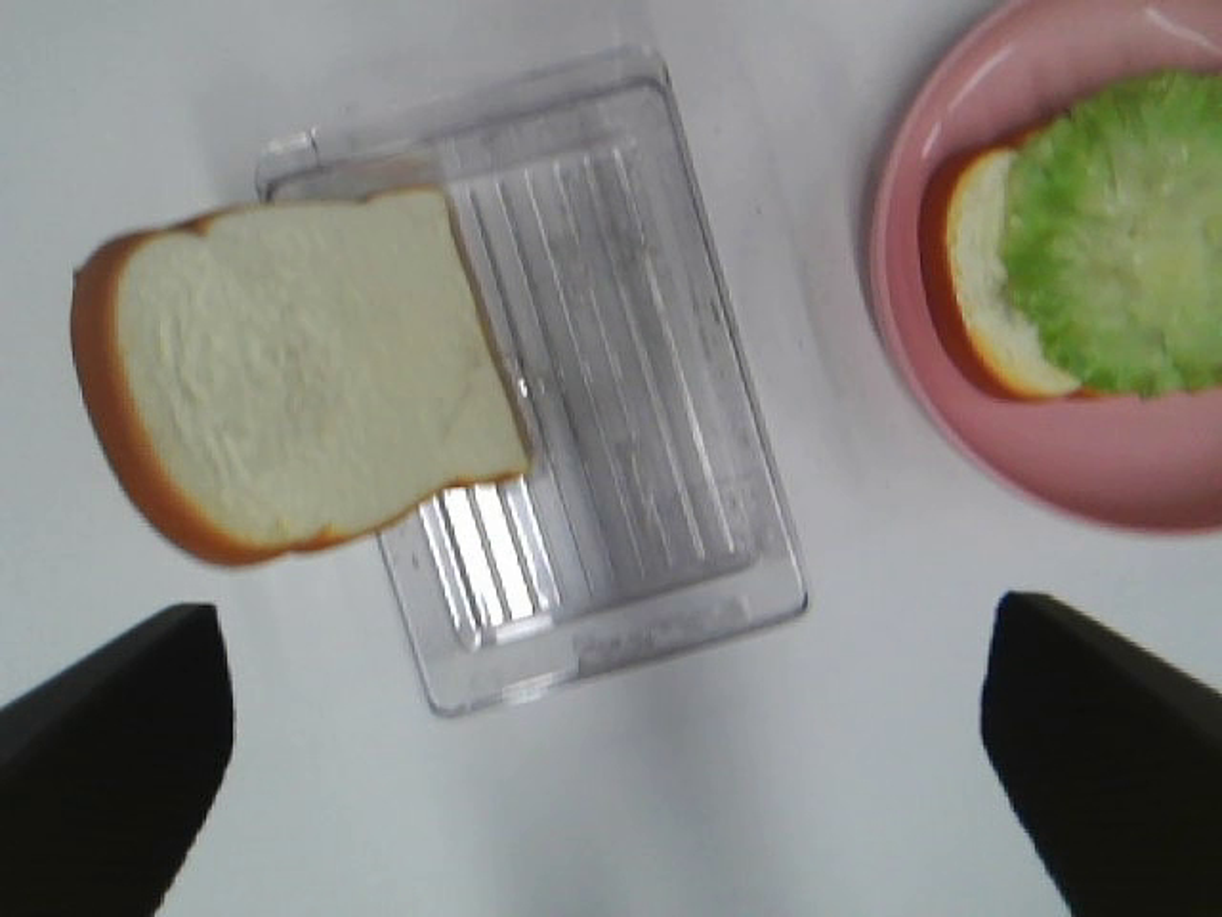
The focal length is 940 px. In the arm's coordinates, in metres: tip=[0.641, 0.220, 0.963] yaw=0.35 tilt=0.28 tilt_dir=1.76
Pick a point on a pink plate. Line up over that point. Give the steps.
Pink plate: pixel (1135, 463)
Spot straight below the gripper: (565, 448)
Offset right in the picture ~ 0.212 m
Offset up in the picture ~ -0.001 m
Picture right, in the arm's axes = (cos(yaw), sin(yaw)) = (cos(0.35), sin(0.35)) = (0.939, 0.343)
Picture up, in the arm's axes = (-sin(yaw), cos(yaw)) = (-0.343, 0.939)
Move = offset right * picture right + offset up * picture up = 0.212 * (0.939, 0.343) + (-0.001) * (-0.343, 0.939) = (0.199, 0.072) m
Goal = tip + move = (0.641, 0.220) + (0.199, 0.072) = (0.840, 0.292) m
Distance to move = sqrt(0.199**2 + 0.072**2) = 0.212 m
Lined up to begin with (within 0.02 m)? 0.212 >= 0.02, so no
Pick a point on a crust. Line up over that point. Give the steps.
Crust: pixel (159, 497)
Spot straight below the gripper: (565, 448)
Offset right in the picture ~ -0.101 m
Offset up in the picture ~ 0.001 m
Picture right, in the arm's axes = (cos(yaw), sin(yaw)) = (cos(0.35), sin(0.35)) = (0.939, 0.343)
Picture up, in the arm's axes = (-sin(yaw), cos(yaw)) = (-0.343, 0.939)
Move = offset right * picture right + offset up * picture up = -0.101 * (0.939, 0.343) + 0.001 * (-0.343, 0.939) = (-0.095, -0.034) m
Goal = tip + move = (0.641, 0.220) + (-0.095, -0.034) = (0.546, 0.186) m
Distance to move = sqrt((-0.095)**2 + (-0.034)**2) = 0.101 m
Lined up to begin with (within 0.02 m)? 0.101 >= 0.02, so no
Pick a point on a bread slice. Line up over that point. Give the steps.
Bread slice: pixel (287, 367)
Spot straight below the gripper: (565, 448)
Offset right in the picture ~ -0.078 m
Offset up in the picture ~ 0.032 m
Picture right, in the arm's axes = (cos(yaw), sin(yaw)) = (cos(0.35), sin(0.35)) = (0.939, 0.343)
Picture up, in the arm's axes = (-sin(yaw), cos(yaw)) = (-0.343, 0.939)
Move = offset right * picture right + offset up * picture up = -0.078 * (0.939, 0.343) + 0.032 * (-0.343, 0.939) = (-0.084, 0.003) m
Goal = tip + move = (0.641, 0.220) + (-0.084, 0.003) = (0.557, 0.223) m
Distance to move = sqrt((-0.084)**2 + 0.003**2) = 0.084 m
Lined up to begin with (within 0.02 m)? 0.084 >= 0.02, so no
